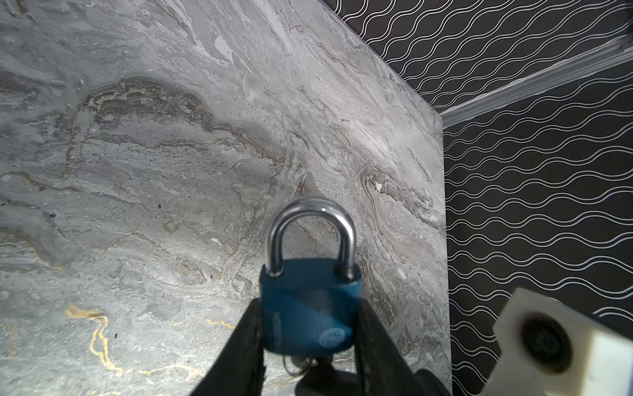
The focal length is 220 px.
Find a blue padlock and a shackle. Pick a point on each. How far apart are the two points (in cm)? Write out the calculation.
Blue padlock: pixel (308, 289), depth ≈ 7.8 cm
Shackle: pixel (304, 207), depth ≈ 7.9 cm
Offset across the image ≈ 2.7 cm
Depth offset = 7.9 - 7.8 = 0.1 cm
Distance = √(offset across the image² + depth offset²) = √(2.7² + 0.1²) = 2.7 cm
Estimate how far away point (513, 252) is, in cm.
51.9
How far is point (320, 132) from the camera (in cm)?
39.3
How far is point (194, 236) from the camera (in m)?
0.25
